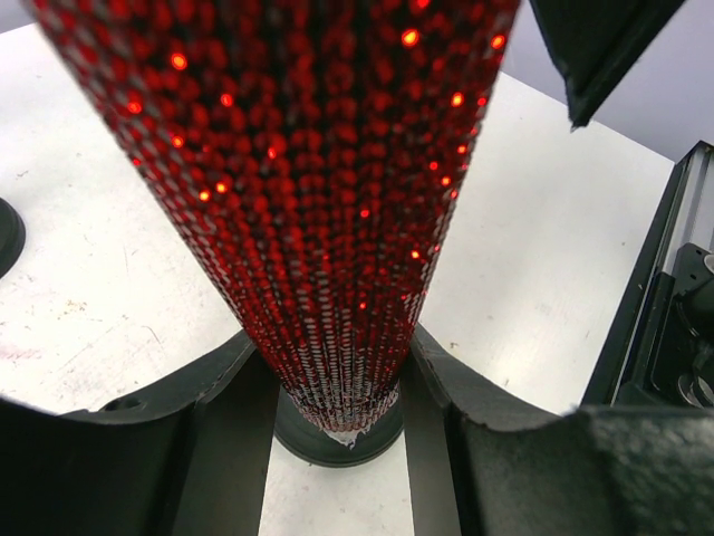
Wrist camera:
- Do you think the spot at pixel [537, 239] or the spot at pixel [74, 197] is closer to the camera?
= spot at pixel [74, 197]
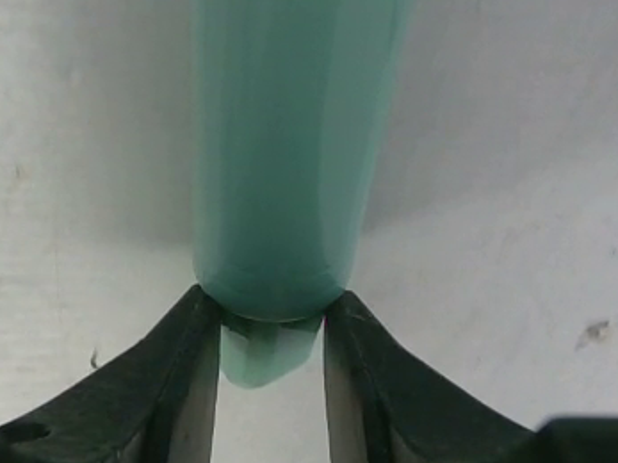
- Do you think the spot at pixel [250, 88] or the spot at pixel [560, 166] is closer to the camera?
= spot at pixel [250, 88]
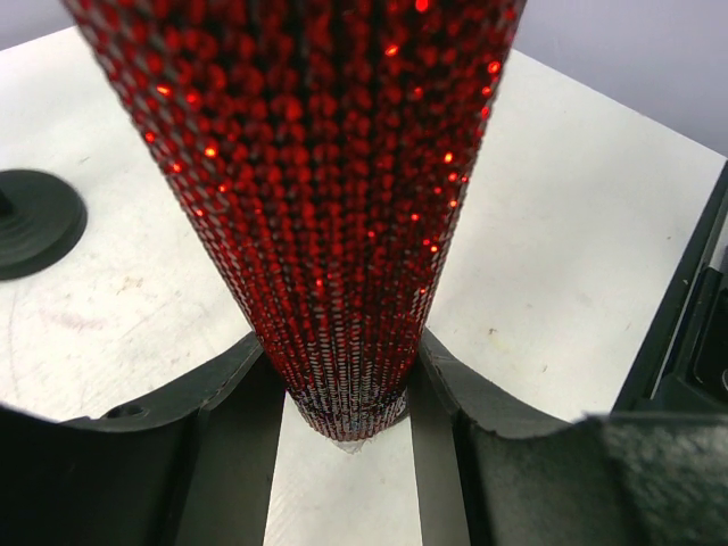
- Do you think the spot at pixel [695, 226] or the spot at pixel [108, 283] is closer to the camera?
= spot at pixel [108, 283]
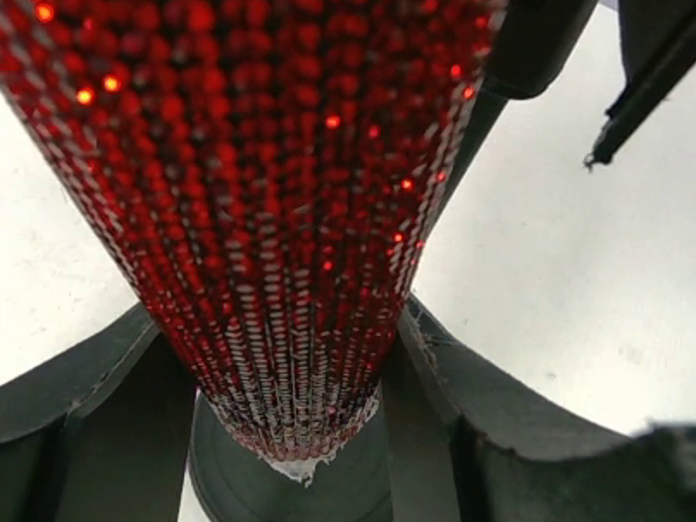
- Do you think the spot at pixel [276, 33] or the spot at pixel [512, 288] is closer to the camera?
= spot at pixel [276, 33]
